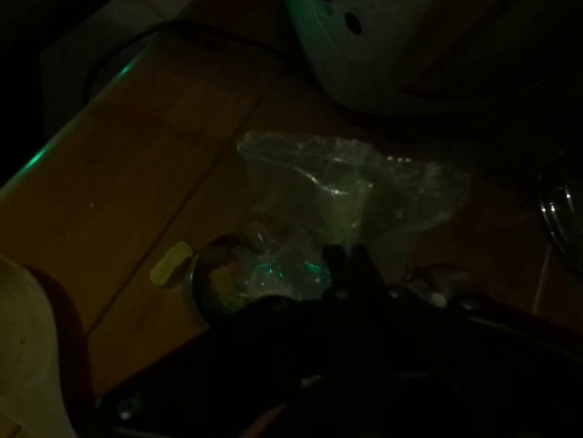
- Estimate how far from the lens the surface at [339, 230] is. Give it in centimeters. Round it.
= 17
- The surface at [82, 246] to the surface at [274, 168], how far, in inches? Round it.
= 5
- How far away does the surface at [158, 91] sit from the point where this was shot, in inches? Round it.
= 12
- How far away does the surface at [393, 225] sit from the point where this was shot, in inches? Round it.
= 7
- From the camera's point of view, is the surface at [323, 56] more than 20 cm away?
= Yep.
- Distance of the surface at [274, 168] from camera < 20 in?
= Yep.
